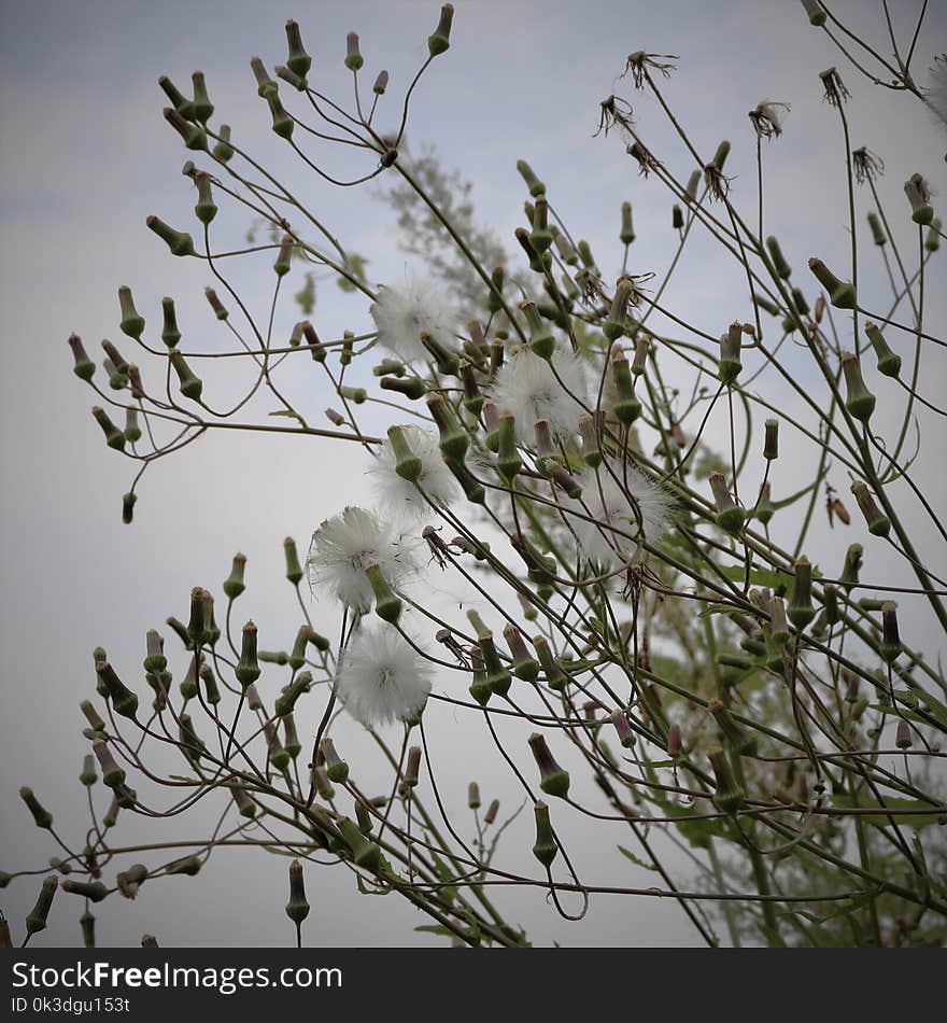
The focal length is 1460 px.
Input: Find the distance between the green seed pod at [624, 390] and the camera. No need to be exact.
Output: 28 centimetres
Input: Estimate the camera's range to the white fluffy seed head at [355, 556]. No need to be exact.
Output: 30 centimetres
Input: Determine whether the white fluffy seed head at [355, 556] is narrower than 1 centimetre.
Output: No
